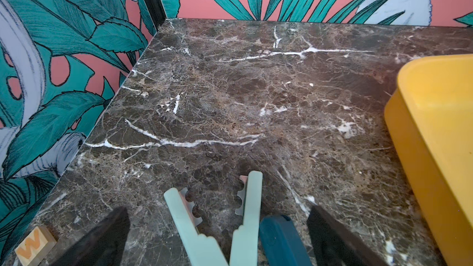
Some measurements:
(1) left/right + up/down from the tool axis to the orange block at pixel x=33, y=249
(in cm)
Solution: The move is 21.6 centimetres left and 14.7 centimetres down.
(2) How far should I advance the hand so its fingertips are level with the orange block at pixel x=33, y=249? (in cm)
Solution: 6.3 centimetres or so.
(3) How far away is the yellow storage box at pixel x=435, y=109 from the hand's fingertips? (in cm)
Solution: Close to 33.7 centimetres.
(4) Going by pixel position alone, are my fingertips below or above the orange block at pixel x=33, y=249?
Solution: The fingertips appear above the orange block at pixel x=33, y=249 in the shot.
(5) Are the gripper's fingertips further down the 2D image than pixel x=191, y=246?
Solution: No.
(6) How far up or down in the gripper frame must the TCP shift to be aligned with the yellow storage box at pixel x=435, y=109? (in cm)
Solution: The up/down offset of the yellow storage box at pixel x=435, y=109 from the tool axis, in gripper coordinates, is 2.4 centimetres down.
